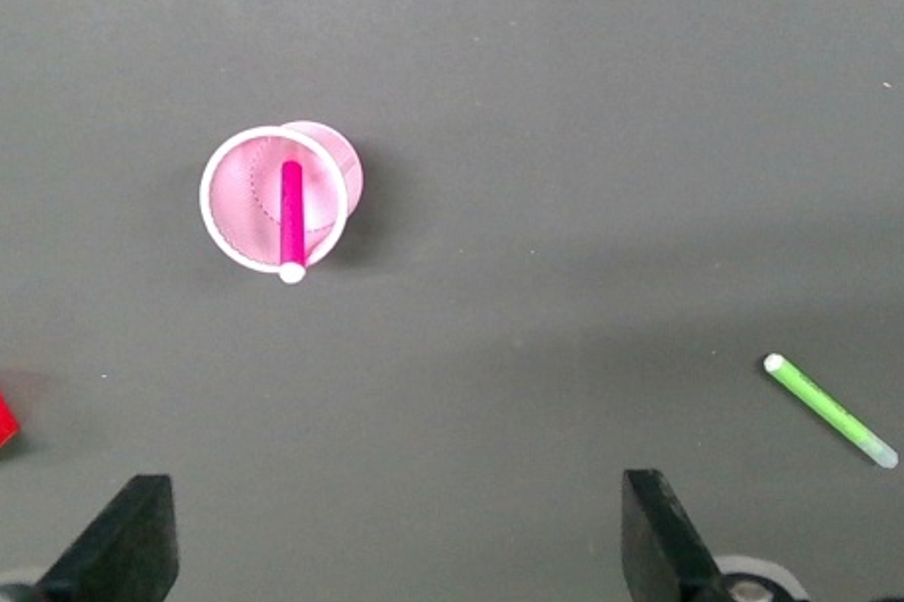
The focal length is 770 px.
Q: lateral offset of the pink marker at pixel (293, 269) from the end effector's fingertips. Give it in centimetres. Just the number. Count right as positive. -8.4
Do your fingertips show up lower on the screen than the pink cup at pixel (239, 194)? yes
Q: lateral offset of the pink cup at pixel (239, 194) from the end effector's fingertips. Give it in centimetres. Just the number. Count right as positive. -13.2
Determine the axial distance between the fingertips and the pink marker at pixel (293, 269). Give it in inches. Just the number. 11.6
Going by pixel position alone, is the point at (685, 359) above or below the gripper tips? above
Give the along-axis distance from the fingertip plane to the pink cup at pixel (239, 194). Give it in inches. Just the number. 14.1
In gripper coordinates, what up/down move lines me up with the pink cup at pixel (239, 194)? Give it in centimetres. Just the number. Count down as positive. -5.7
